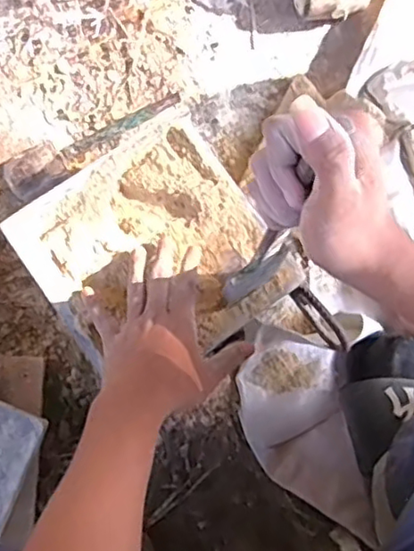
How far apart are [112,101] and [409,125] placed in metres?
0.390

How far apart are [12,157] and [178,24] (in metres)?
0.289

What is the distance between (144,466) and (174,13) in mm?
622

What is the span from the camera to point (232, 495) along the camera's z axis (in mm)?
714

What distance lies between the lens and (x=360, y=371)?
0.729 meters

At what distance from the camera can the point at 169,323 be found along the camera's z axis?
54.8 centimetres

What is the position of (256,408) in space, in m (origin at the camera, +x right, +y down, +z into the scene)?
(0.056, 0.155, 0.725)

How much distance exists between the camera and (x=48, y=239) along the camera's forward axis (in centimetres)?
61.5

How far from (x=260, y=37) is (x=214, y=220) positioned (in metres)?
0.341

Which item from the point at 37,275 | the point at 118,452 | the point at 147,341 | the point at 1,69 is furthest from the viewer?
the point at 1,69

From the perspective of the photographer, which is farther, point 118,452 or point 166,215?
point 166,215

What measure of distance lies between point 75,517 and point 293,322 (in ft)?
1.369

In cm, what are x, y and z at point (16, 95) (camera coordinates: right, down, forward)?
(-25.3, -23.9, 78.7)

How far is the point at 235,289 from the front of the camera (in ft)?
1.777

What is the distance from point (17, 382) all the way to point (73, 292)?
0.155 m

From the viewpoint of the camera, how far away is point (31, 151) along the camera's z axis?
0.764 m

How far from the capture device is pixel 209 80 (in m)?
0.812

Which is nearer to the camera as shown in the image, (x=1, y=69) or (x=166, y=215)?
(x=166, y=215)

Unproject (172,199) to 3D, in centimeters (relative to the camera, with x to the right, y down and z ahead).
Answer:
(-3.7, -8.0, 63.4)

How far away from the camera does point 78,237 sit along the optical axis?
0.616m

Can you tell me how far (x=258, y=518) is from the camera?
27.92 inches

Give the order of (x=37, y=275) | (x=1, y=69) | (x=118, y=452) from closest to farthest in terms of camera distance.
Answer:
1. (x=118, y=452)
2. (x=37, y=275)
3. (x=1, y=69)

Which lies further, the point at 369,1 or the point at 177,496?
the point at 369,1
